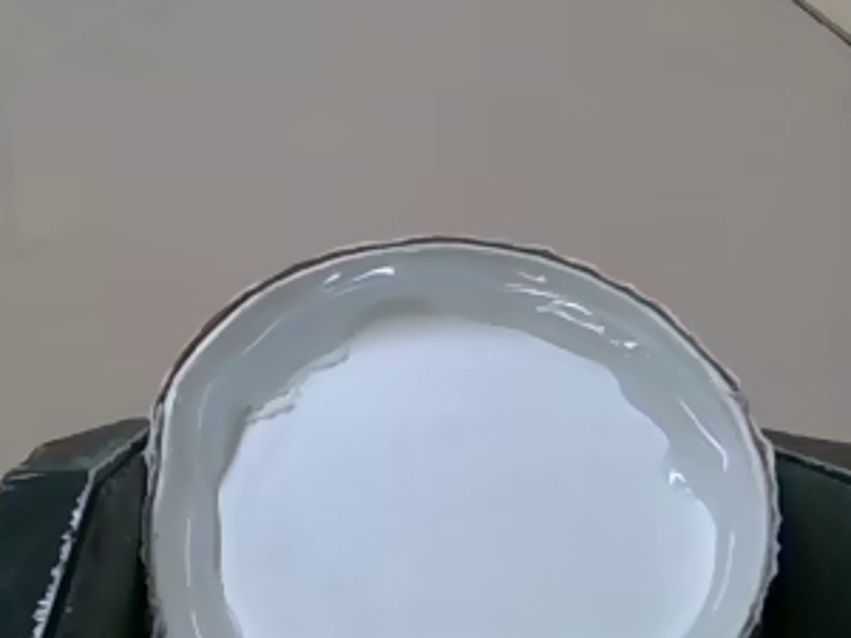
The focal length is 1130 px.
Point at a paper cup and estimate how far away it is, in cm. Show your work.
Location: (463, 520)
Edges: (152, 572), (758, 605)
Span in pixels = sqrt((758 - 152)^2 + (605 - 572)^2) = 607 px
Physical span: about 4.4 cm
Distance = focal length * physical span / span in pixels = 1130 * 4.4 / 607 = 8.2 cm
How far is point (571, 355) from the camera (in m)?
0.10
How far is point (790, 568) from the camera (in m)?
0.09
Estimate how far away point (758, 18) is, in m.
0.26
